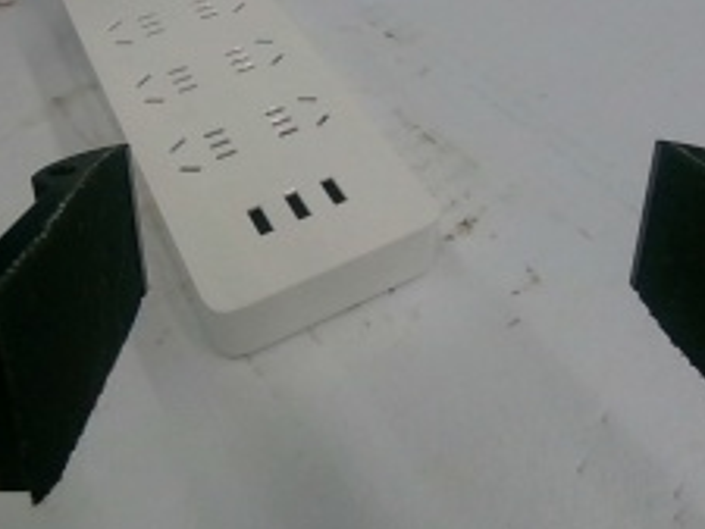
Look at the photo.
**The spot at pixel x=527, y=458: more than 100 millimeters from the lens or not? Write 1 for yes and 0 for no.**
1

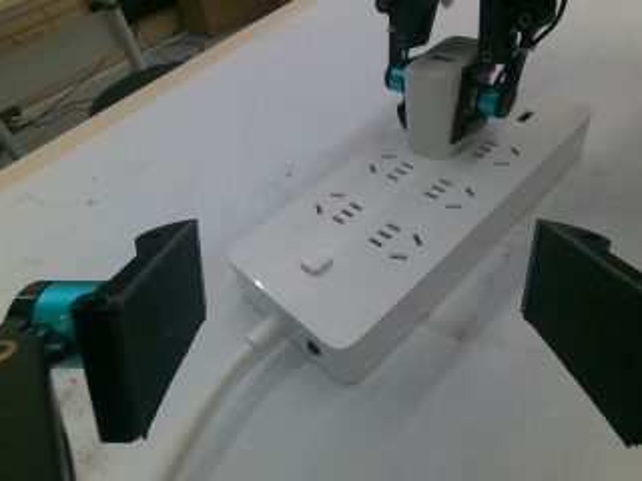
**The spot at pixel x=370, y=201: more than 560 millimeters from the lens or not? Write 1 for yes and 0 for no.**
0

